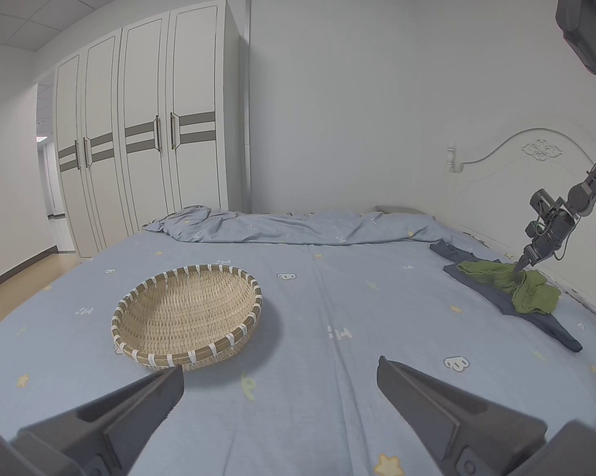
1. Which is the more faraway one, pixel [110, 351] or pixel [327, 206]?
Pixel [327, 206].
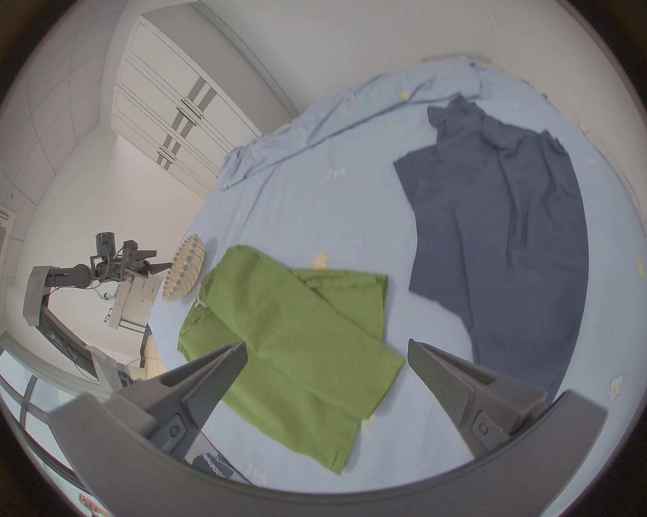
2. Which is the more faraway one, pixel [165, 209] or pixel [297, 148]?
Pixel [165, 209].
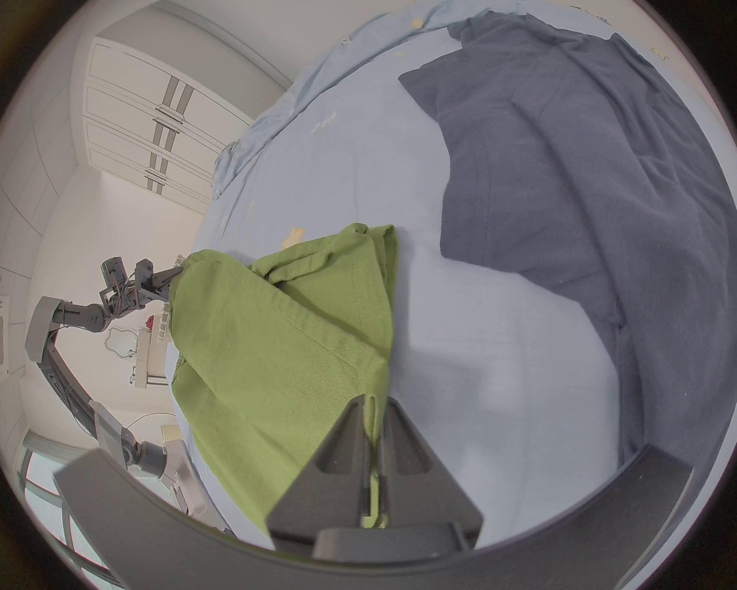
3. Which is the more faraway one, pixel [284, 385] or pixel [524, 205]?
Pixel [284, 385].
